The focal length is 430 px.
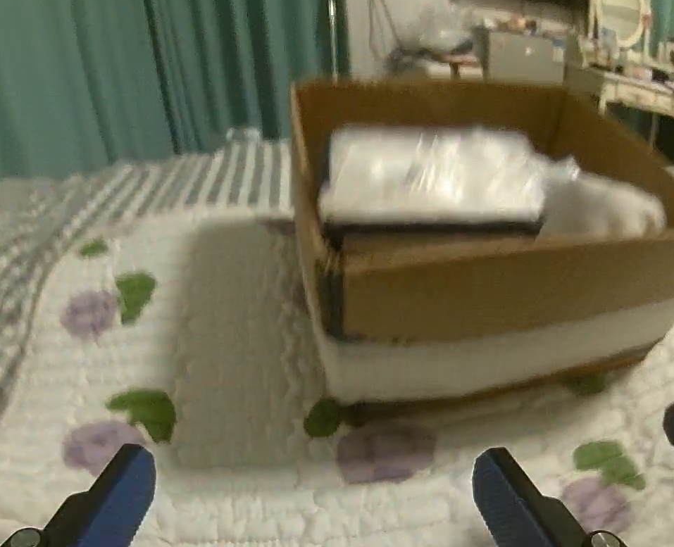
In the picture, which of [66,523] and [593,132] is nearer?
[66,523]

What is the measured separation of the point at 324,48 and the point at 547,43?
1.035 meters

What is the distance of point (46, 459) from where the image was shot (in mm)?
170

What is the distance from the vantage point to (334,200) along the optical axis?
14.9cm

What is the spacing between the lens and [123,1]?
1371mm

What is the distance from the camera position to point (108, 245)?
11.89 inches

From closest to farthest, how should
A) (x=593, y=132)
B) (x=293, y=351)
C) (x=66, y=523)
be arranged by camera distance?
(x=66, y=523) → (x=293, y=351) → (x=593, y=132)

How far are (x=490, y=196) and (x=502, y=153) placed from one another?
2.4 centimetres

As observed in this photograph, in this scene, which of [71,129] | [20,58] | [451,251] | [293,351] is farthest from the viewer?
[71,129]

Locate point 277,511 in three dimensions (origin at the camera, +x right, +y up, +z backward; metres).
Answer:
(-0.025, -0.102, -0.166)

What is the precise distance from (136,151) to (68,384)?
5.132 ft

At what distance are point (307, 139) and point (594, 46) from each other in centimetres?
226.0

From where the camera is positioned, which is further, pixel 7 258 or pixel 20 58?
pixel 20 58

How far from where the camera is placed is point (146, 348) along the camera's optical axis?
23.7 cm

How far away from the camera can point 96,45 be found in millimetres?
1180

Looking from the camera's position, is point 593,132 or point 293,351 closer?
point 293,351

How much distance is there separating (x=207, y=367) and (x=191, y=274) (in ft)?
0.244

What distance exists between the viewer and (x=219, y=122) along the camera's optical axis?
2.040 meters

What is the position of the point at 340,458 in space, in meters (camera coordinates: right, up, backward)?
(0.002, -0.086, -0.191)

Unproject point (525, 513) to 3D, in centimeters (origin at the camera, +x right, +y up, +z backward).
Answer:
(4.2, -5.0, -7.6)

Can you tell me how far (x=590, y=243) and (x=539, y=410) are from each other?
11.2cm

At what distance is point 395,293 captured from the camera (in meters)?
0.144

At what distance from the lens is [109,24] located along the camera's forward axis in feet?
4.133
